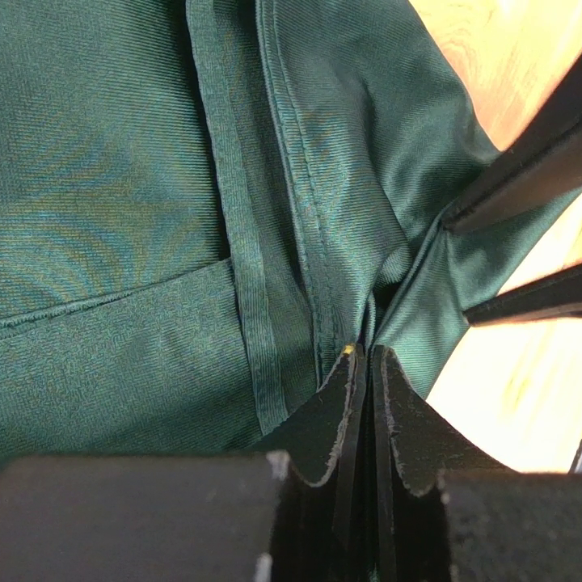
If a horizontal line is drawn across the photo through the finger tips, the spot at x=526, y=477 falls below it.
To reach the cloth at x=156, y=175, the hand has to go left.
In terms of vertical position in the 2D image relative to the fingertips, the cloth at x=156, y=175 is further up.
